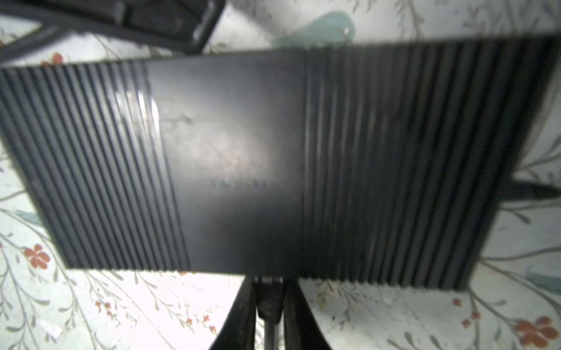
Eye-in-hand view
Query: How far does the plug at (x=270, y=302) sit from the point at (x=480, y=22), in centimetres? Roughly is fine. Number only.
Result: 13
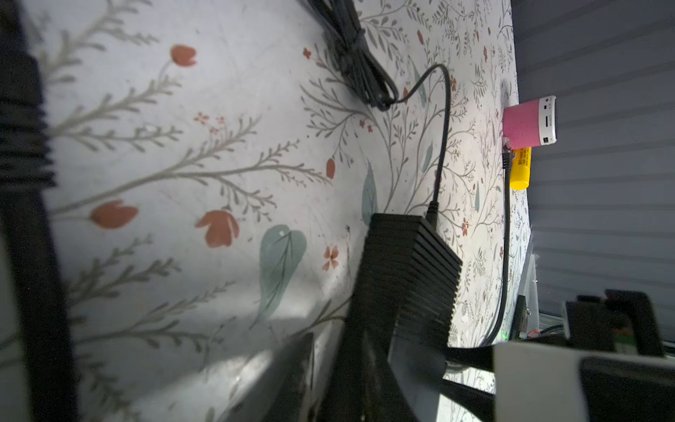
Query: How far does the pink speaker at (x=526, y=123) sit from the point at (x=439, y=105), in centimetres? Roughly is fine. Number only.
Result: 23
